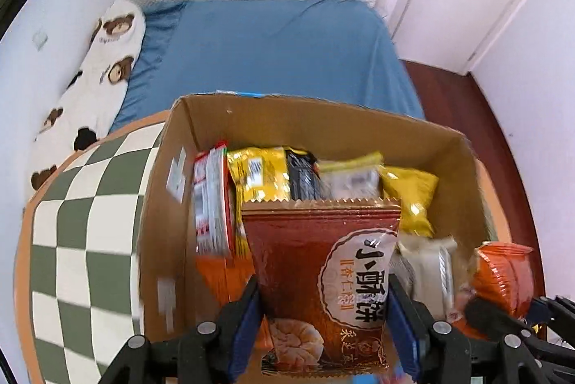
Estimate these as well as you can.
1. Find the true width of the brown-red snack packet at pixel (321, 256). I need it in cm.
I'd say 5.2 centimeters.
